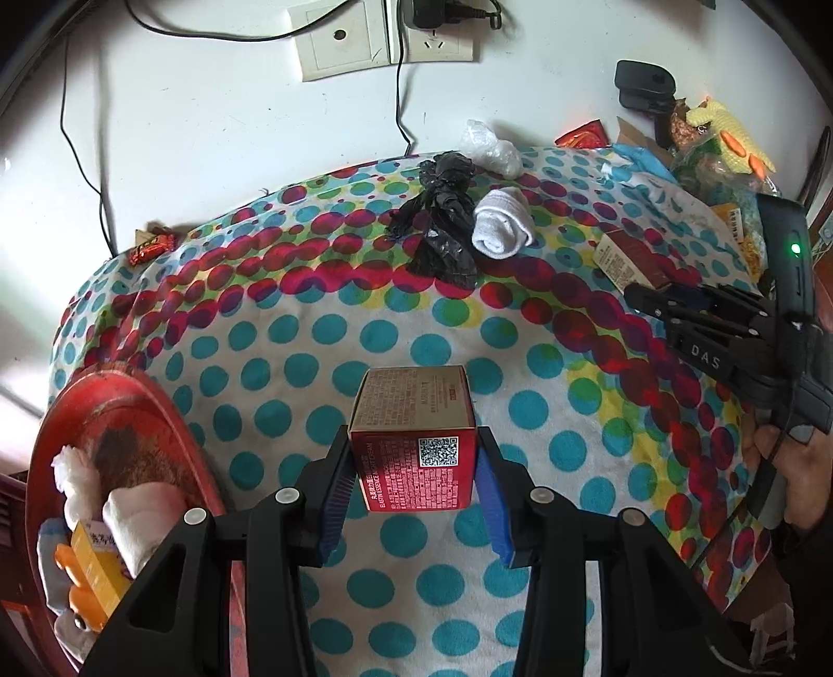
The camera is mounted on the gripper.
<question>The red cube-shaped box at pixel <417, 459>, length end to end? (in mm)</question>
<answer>57 mm</answer>
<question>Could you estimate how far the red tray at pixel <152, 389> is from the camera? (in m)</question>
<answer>0.150 m</answer>
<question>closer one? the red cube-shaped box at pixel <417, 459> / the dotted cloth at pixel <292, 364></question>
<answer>The red cube-shaped box</answer>
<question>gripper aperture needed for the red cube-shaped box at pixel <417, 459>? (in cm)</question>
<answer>4.1 cm</answer>
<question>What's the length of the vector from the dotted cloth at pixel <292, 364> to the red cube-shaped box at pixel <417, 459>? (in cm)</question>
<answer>12.8 cm</answer>
